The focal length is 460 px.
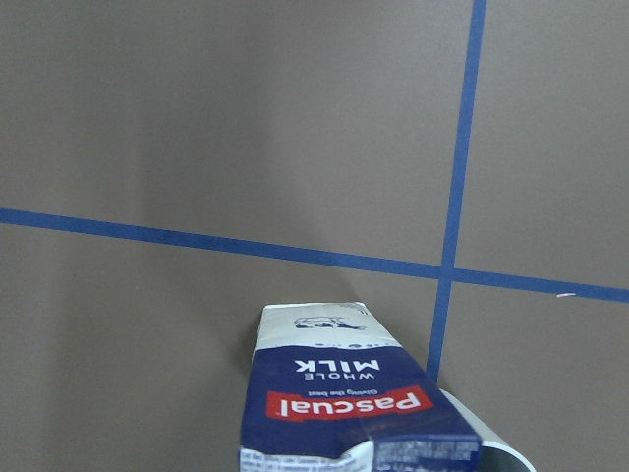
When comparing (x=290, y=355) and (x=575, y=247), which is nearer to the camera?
(x=290, y=355)

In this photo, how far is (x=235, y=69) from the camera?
1.053 feet

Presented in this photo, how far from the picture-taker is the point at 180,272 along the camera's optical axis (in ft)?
1.062

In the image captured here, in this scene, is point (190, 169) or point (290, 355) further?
point (190, 169)

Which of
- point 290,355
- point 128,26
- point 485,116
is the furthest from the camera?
point 485,116

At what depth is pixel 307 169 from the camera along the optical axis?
12.92 inches

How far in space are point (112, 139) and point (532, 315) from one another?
0.331m

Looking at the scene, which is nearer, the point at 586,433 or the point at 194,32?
the point at 194,32

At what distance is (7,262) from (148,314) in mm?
102

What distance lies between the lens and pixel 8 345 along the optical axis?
31.6 cm

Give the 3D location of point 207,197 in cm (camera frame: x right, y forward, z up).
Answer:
(-7.6, 32.3, 2.9)

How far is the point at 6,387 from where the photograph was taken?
31.7cm

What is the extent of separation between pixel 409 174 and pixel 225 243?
142mm

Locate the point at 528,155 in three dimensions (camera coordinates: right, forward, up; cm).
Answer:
(15.9, 34.1, 6.2)

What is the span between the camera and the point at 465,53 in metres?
0.334

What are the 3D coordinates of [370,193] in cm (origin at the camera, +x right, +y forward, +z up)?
(4.0, 33.2, 3.3)

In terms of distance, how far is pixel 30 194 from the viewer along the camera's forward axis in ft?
1.028

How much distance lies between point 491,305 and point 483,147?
0.118 meters

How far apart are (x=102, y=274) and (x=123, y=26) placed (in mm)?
172

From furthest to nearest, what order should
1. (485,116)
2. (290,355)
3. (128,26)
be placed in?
(485,116) → (128,26) → (290,355)

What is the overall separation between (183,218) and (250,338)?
98 millimetres

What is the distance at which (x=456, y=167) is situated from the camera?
337 millimetres

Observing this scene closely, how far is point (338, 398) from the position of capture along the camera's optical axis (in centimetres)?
18.1
